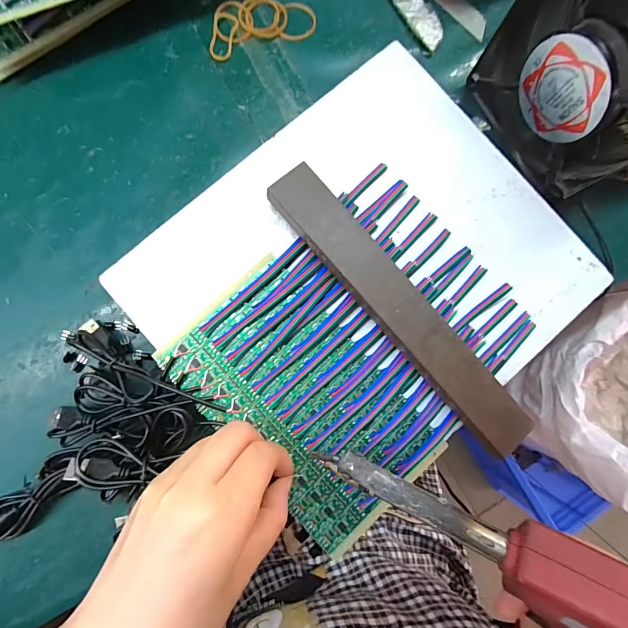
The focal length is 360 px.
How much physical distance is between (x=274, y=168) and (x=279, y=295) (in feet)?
0.279

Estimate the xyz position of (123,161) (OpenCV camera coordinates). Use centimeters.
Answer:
(-14.3, -11.4, 27.2)

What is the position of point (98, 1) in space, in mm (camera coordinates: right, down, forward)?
(-157, -227, 264)

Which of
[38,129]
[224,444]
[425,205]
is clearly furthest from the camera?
[38,129]

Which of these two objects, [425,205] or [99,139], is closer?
[425,205]

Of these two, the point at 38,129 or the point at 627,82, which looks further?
the point at 38,129

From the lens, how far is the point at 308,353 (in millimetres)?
229

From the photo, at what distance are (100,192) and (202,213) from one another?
0.096m

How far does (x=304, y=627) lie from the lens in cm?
21.1

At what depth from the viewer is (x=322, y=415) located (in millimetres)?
226

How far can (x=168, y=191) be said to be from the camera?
0.272 meters

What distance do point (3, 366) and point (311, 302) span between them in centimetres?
22.3

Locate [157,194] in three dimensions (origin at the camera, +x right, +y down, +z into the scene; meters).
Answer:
(-0.117, -0.089, 0.271)

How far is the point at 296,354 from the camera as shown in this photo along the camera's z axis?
229 millimetres

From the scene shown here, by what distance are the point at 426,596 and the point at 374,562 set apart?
45mm

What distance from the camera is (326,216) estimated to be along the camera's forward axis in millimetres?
217

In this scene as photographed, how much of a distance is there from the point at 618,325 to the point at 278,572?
58.1cm

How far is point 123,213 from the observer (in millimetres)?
269

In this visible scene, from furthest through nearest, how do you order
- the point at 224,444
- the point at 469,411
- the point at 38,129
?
the point at 38,129 > the point at 469,411 > the point at 224,444

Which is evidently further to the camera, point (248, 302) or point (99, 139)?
point (99, 139)

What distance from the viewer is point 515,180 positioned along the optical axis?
24.6 cm

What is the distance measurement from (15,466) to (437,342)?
0.969 feet

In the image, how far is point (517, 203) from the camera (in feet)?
0.797
